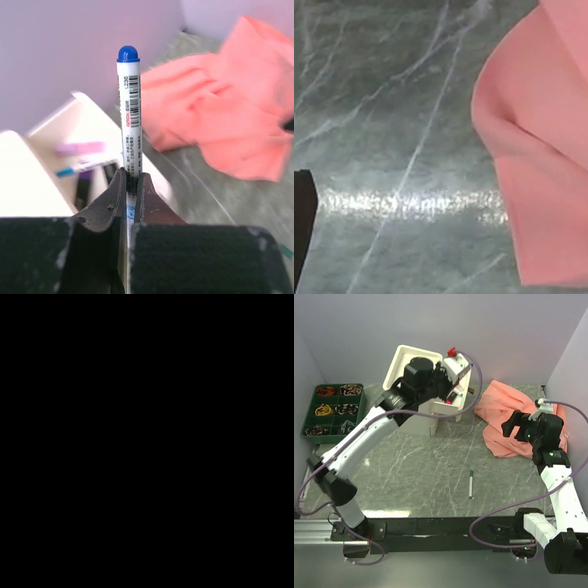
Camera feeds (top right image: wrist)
Operator: i need the depth for the surface at x=452, y=113
Robot: roughly 39.3 centimeters
Operator: i need the depth for the surface at x=337, y=11
Robot: roughly 44.8 centimeters
Operator: i need the depth for the surface at x=323, y=88
Robot: roughly 43.8 centimeters
Operator: i need the depth for the surface at x=581, y=9
Robot: roughly 33.1 centimeters
Operator: i need the depth for the surface at x=414, y=257
Robot: roughly 38.2 centimeters
Operator: i need the depth for the surface at x=429, y=21
Robot: roughly 41.5 centimeters
Operator: How far away does the surface at x=544, y=203 sit from the point where this was shot?
Robot: roughly 34.0 centimeters
